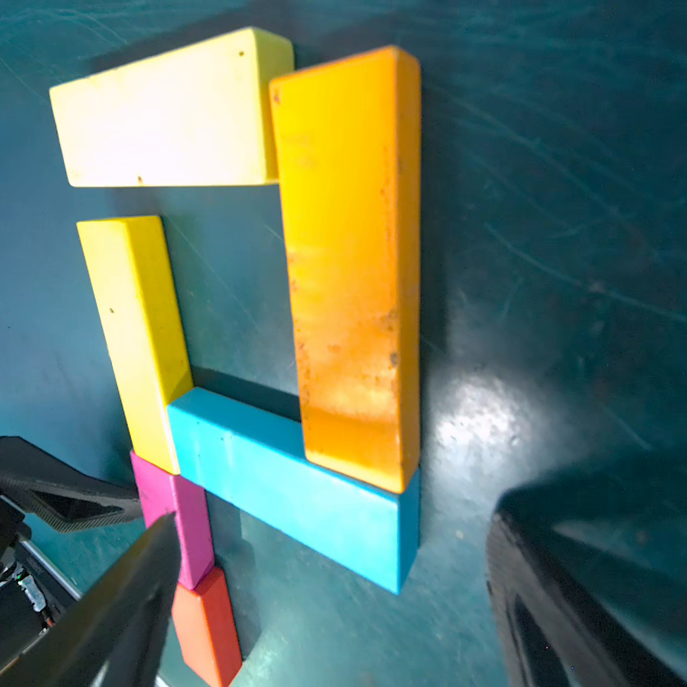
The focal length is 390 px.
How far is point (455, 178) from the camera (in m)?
0.079
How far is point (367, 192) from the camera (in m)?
0.077
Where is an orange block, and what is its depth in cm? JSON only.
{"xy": [207, 638], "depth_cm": 17.9}
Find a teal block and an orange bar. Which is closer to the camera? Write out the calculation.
Teal block: pixel (238, 447), depth ≈ 12.2 cm
Orange bar: pixel (344, 108), depth ≈ 7.4 cm
Compare the depths: 7.4 < 12.2
Closer to the camera: orange bar
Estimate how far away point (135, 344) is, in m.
0.139
